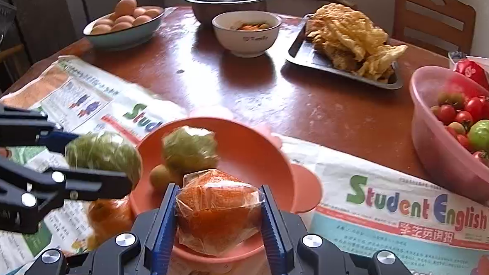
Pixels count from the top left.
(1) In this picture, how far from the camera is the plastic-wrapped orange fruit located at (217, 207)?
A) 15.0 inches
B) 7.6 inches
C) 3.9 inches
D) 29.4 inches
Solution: C) 3.9 inches
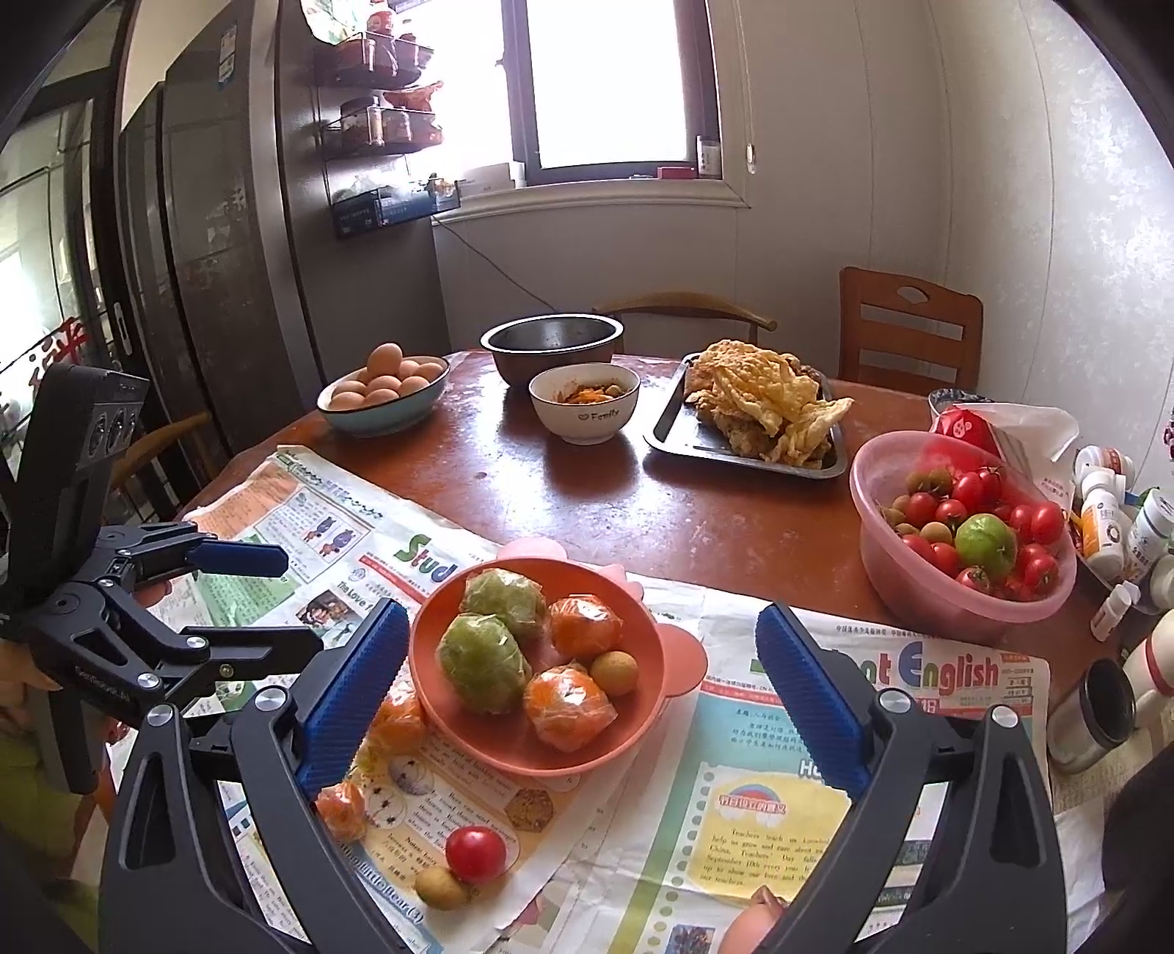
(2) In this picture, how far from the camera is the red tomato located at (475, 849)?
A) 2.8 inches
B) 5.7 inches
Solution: B) 5.7 inches
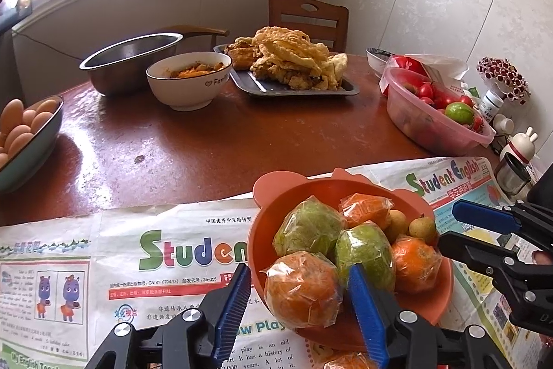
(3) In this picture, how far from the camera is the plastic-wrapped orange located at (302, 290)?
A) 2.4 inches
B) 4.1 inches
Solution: B) 4.1 inches
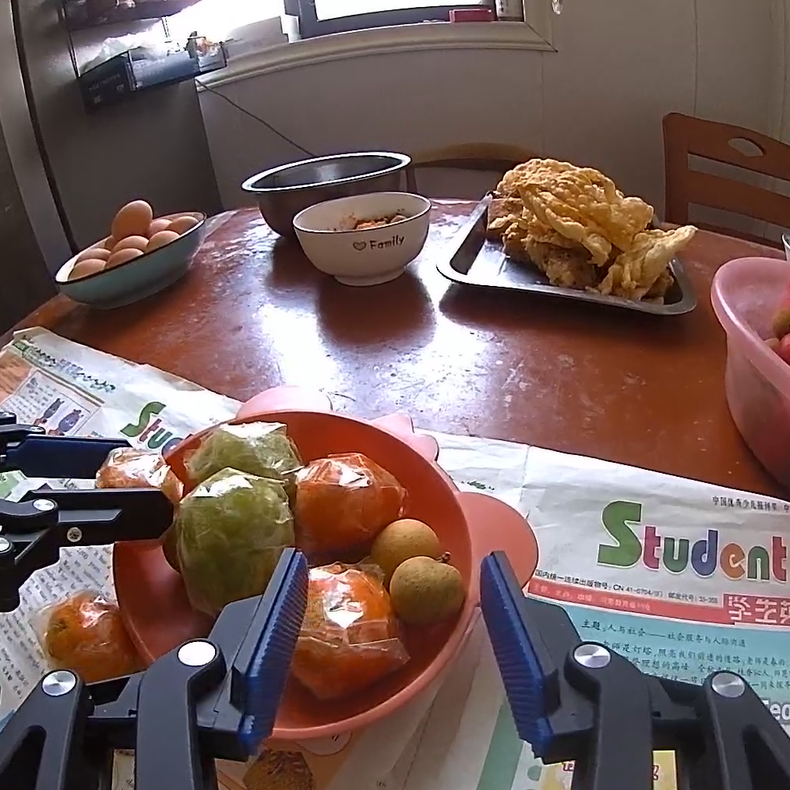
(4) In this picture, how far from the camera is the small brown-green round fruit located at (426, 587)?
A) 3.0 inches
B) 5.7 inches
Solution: B) 5.7 inches
